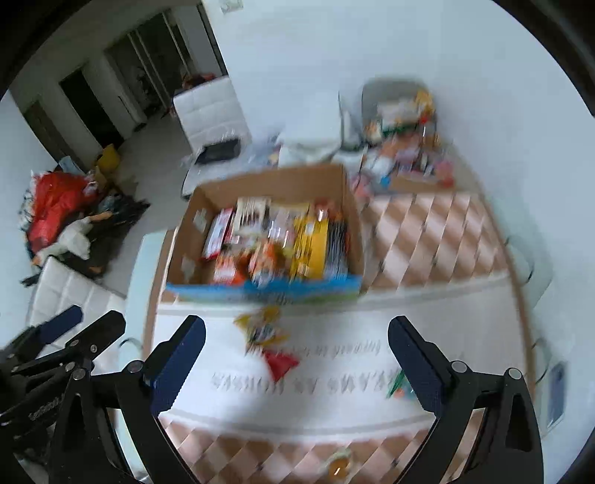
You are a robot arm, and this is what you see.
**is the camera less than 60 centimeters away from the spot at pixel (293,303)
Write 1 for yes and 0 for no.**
1

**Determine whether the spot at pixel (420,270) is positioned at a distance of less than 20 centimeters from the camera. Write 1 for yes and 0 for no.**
0

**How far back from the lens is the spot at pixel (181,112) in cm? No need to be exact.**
104 centimeters.

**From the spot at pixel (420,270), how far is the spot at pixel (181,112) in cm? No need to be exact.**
140 centimeters.

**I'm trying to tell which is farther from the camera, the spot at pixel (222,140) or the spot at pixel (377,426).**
The spot at pixel (222,140).

